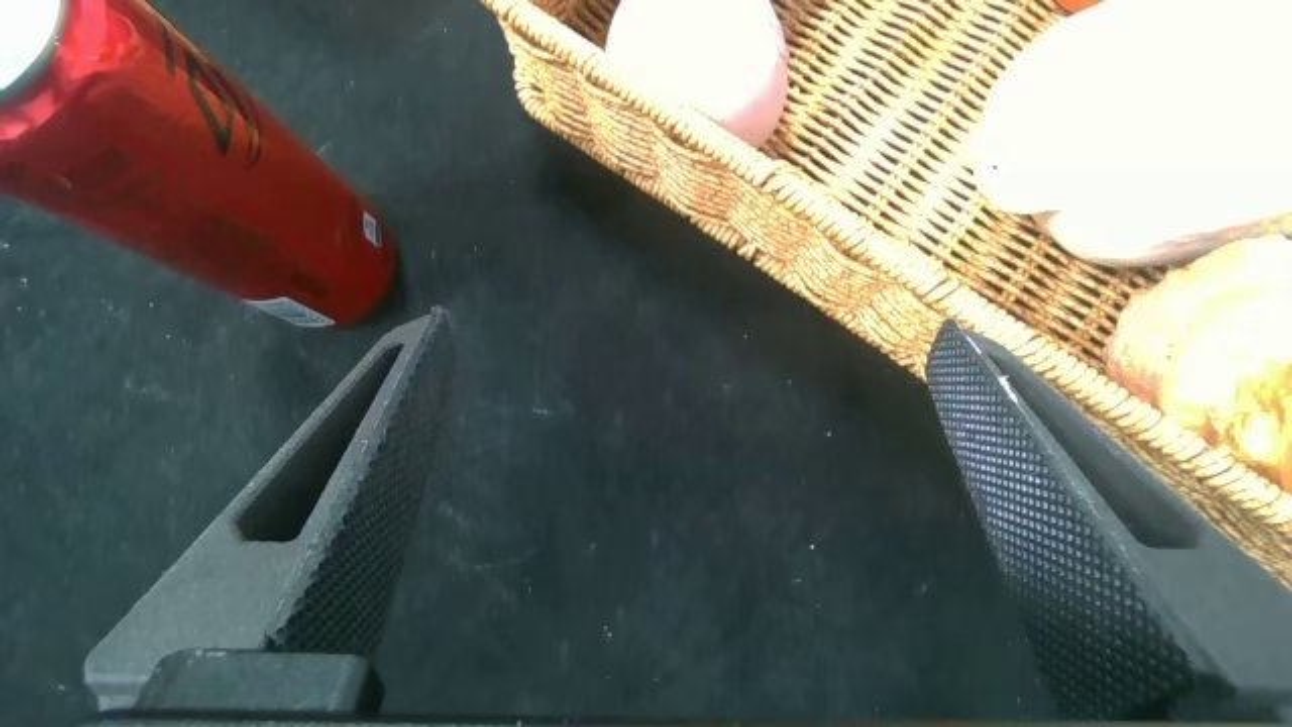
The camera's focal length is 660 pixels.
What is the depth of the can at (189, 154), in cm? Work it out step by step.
True size ≈ 5.1 cm
Edges: (145, 255), (225, 76)
Size in pixels = √((225 − 145)² + (255 − 76)²) = 196 px
Depth = focal length × true size ÷ size in pixels = 660 × 5.1 ÷ 196 = 17.2 cm
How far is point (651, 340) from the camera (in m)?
0.25
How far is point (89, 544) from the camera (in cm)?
25.0
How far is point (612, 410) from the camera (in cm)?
24.3
